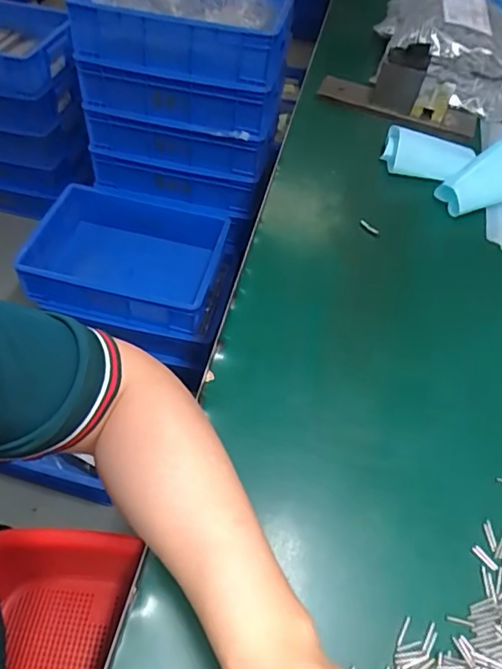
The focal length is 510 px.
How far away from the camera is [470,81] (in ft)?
2.291

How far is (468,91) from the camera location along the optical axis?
2.346 ft

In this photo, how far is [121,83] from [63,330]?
2.823ft

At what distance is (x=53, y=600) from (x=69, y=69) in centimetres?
134.4

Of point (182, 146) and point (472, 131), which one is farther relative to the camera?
point (182, 146)

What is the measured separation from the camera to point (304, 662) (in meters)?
0.243

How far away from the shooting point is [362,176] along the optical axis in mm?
631

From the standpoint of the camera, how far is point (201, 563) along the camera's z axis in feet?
0.893

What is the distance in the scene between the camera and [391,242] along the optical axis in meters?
0.607

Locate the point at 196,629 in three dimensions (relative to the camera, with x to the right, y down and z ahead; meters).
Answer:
(-0.032, 0.172, 0.302)

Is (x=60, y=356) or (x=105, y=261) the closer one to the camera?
(x=60, y=356)

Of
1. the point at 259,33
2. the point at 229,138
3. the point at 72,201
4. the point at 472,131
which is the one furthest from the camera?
the point at 72,201

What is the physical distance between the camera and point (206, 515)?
28.7 centimetres

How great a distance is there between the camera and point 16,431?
286mm

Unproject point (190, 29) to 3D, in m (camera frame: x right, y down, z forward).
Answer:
(-0.109, -0.549, 0.899)

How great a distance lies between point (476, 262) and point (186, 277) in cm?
84.3

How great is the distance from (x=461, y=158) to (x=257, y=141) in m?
0.549

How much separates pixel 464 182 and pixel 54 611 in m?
0.573

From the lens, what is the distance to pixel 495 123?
71.5cm

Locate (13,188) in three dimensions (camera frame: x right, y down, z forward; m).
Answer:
(-0.702, -0.433, 1.470)

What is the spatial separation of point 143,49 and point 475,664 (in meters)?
1.035

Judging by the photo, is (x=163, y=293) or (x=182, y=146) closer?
(x=182, y=146)

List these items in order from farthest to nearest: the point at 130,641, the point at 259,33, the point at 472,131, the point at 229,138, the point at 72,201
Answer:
the point at 72,201
the point at 229,138
the point at 259,33
the point at 472,131
the point at 130,641
